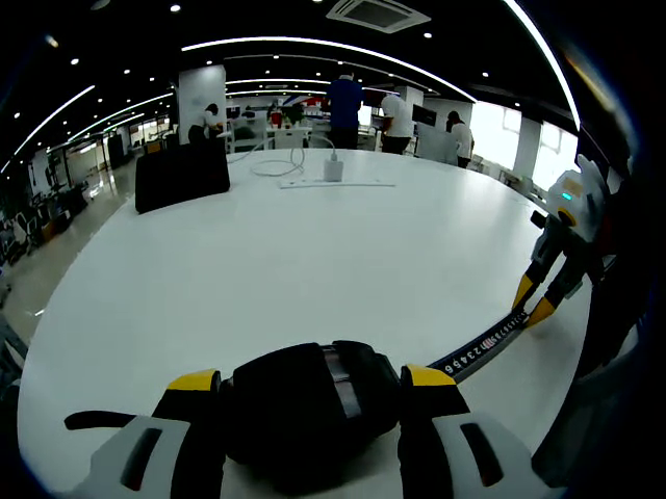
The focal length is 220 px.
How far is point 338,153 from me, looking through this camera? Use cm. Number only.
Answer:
86
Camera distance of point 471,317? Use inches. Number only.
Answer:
8
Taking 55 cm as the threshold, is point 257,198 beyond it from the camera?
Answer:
No.
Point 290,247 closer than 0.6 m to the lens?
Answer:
Yes.
